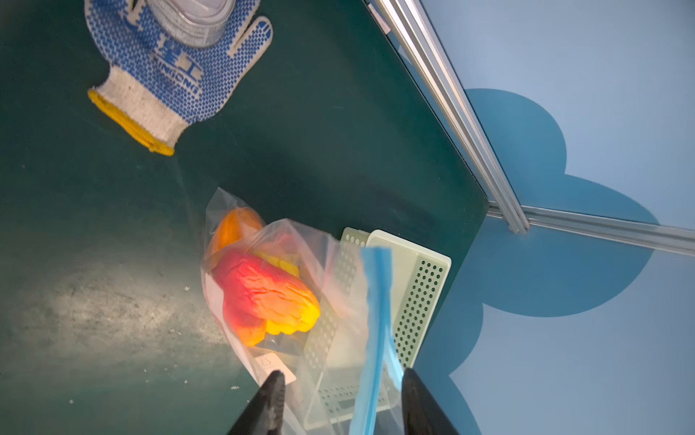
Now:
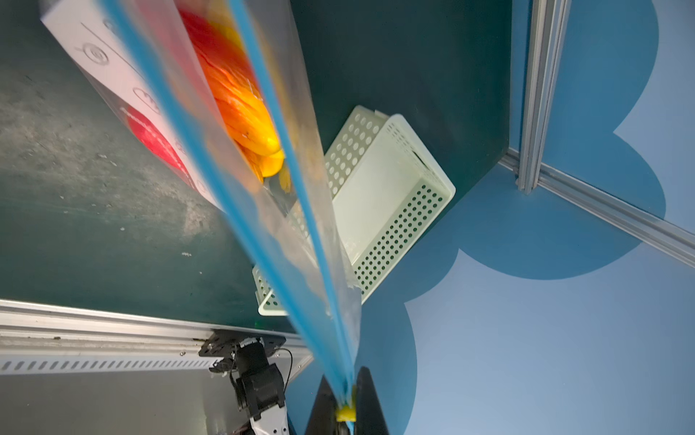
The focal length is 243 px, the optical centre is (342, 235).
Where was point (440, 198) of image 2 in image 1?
[440, 269]
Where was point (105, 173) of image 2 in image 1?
[173, 342]
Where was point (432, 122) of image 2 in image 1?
[411, 211]
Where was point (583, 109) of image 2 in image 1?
[529, 164]
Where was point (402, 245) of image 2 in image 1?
[421, 320]
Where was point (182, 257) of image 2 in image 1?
[231, 391]
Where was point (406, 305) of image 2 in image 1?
[450, 377]
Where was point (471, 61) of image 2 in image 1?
[423, 162]
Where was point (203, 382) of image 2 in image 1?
out of view
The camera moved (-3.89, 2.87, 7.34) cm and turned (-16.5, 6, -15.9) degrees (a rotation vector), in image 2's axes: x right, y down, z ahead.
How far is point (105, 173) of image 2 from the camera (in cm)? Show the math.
Same point in image 1: (173, 342)
Lens distortion: small, but non-square pixels can throw off triangulation
Depth: about 25.2 cm
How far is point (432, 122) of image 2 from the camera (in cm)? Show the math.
Same point in image 1: (411, 211)
Lens distortion: small, but non-square pixels can throw off triangulation
Depth: about 43.2 cm
